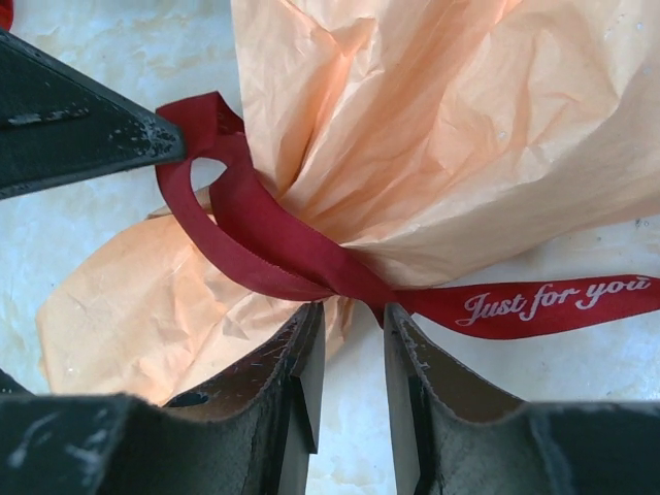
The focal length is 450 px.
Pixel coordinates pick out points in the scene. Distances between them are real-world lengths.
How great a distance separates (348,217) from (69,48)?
0.300 metres

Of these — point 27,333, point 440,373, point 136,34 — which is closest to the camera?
point 440,373

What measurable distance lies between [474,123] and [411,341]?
0.247 feet

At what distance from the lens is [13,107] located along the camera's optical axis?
15.9 centimetres

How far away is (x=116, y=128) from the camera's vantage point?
0.174 meters

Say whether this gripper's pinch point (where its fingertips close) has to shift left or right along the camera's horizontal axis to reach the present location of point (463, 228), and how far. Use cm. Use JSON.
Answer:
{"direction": "right", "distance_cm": 3.2}

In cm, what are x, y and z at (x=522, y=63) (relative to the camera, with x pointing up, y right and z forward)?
(5.0, 5.2, 11.7)

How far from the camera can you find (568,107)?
10.6 cm

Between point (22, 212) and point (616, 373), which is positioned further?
point (22, 212)

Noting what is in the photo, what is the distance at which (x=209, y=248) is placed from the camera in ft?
0.553

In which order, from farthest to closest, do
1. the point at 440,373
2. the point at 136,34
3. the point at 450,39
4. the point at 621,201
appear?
1. the point at 136,34
2. the point at 450,39
3. the point at 621,201
4. the point at 440,373

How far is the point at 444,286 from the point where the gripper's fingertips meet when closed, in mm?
60

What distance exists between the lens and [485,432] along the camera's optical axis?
40mm

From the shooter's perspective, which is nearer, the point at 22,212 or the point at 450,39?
the point at 450,39

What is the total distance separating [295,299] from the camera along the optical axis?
16.1 cm

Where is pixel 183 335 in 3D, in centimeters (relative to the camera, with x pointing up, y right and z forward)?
(-4.3, -7.1, 22.2)

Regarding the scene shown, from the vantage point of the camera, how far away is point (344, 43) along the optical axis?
15.4 centimetres

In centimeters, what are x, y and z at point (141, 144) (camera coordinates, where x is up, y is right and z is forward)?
(4.0, -7.3, 17.9)

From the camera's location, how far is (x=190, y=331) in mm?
220

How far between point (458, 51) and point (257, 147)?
0.258ft

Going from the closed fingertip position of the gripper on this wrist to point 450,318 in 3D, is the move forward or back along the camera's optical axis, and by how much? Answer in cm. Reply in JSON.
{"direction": "forward", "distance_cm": 3.6}

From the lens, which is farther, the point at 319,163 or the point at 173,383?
the point at 173,383

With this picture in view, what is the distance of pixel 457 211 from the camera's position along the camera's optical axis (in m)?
0.125

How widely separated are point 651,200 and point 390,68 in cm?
8.9

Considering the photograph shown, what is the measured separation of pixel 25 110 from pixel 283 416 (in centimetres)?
15.1

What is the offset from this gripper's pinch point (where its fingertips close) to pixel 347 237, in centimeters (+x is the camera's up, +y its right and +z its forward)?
(2.5, 0.0, 2.6)

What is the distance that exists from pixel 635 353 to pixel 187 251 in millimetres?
201
